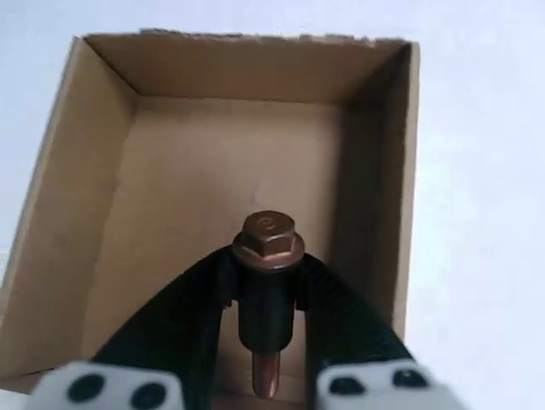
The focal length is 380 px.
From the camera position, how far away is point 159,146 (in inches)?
8.75

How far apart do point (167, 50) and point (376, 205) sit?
0.13m

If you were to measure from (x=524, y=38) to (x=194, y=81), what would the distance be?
0.18m

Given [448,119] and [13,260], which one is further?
[448,119]

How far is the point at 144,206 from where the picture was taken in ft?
0.70

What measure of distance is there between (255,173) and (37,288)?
0.377 feet

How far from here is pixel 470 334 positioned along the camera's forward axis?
172 millimetres

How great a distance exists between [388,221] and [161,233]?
0.12 m

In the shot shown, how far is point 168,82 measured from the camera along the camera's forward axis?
215mm

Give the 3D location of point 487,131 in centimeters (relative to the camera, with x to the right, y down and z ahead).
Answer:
(11.0, -3.8, 19.6)

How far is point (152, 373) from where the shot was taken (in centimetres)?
7.9

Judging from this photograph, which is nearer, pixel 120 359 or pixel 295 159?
pixel 120 359

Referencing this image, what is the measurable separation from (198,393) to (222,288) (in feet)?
0.12

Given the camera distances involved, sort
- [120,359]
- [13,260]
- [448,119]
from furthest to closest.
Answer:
[448,119], [13,260], [120,359]

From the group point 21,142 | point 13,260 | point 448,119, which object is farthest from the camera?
point 21,142

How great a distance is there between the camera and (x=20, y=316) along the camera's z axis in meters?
0.17

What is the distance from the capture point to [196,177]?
213mm

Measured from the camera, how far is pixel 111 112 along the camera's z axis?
0.22 m

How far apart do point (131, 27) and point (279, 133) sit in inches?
5.09

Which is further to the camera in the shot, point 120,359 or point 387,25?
point 387,25

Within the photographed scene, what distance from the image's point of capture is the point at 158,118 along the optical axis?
22.7cm

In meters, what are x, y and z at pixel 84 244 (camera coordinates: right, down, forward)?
(-0.098, 0.021, 0.204)

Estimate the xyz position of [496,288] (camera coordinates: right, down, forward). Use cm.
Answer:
(10.3, 3.8, 17.5)
